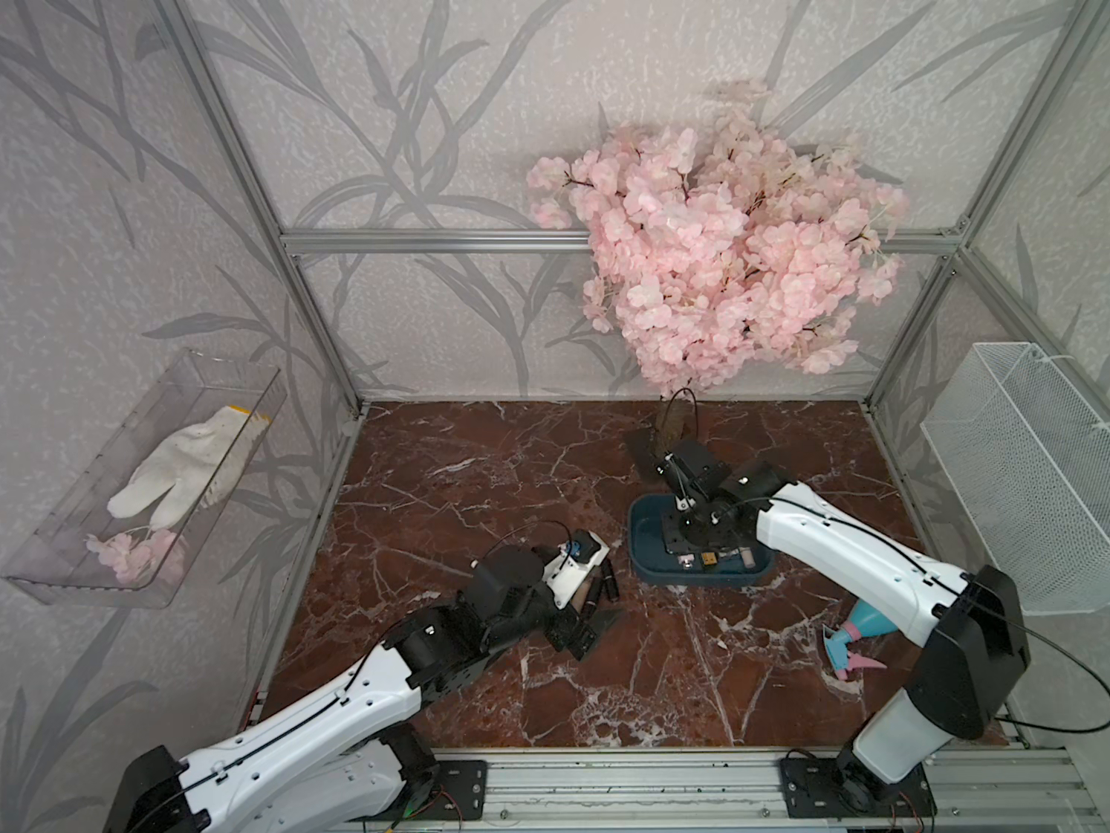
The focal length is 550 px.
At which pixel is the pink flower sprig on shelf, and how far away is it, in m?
(161, 557), 0.569 m
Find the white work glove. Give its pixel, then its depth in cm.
(192, 466), 68.9 cm
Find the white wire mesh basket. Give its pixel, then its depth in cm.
(1079, 512), 61.5 cm
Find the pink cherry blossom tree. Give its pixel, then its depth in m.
(721, 241), 0.610 m
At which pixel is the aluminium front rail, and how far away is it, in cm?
(1001, 788), 76.8 cm
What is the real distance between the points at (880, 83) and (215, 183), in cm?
100.1
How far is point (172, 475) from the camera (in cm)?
67.2
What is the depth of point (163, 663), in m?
0.733
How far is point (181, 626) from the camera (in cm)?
76.4
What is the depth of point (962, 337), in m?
0.997
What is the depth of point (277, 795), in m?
0.453
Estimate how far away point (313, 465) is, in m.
1.114
